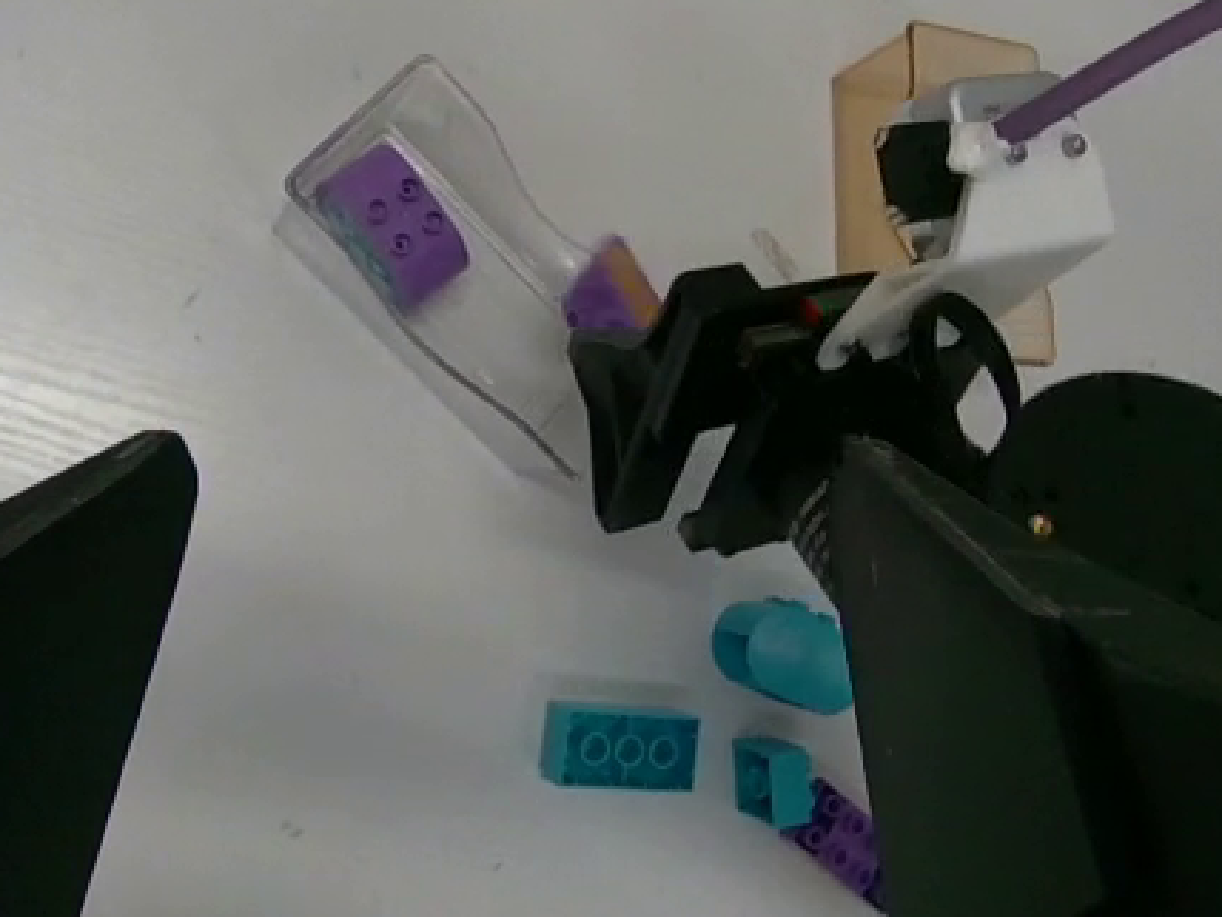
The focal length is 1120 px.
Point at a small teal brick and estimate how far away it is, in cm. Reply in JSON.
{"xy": [599, 741], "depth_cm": 46.6}
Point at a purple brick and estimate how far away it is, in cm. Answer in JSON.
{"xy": [383, 212], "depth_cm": 43.8}
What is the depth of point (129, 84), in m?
0.45
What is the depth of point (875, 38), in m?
0.59
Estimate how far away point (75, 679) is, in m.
0.12
